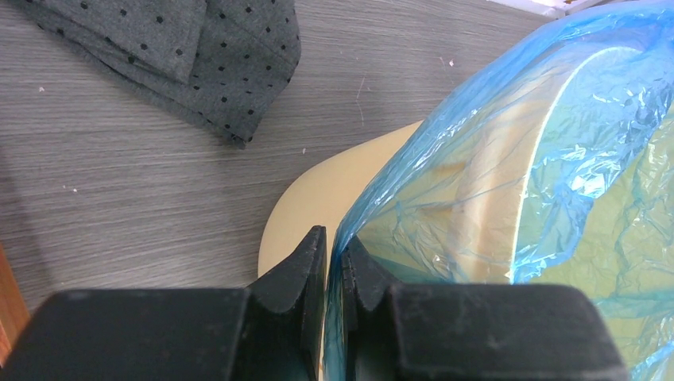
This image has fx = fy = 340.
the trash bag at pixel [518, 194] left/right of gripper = right
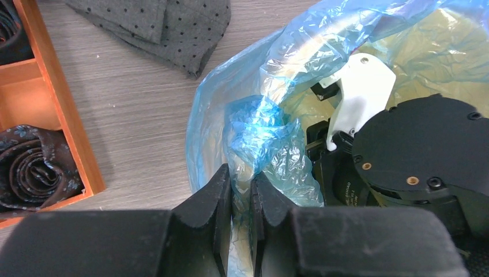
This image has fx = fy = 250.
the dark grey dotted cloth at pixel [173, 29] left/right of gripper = left
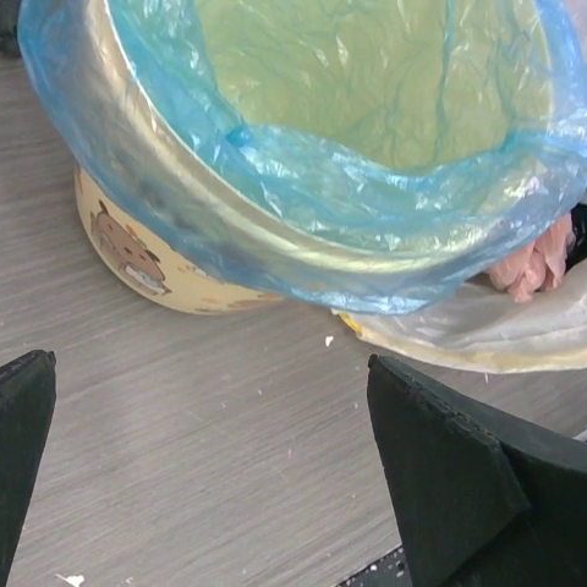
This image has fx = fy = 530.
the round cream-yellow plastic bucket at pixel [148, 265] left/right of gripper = left
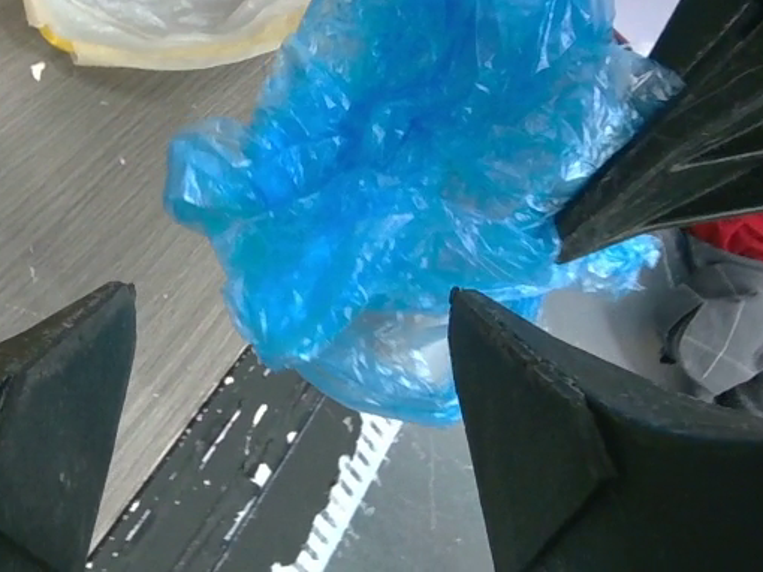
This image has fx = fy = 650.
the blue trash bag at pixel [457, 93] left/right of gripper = right
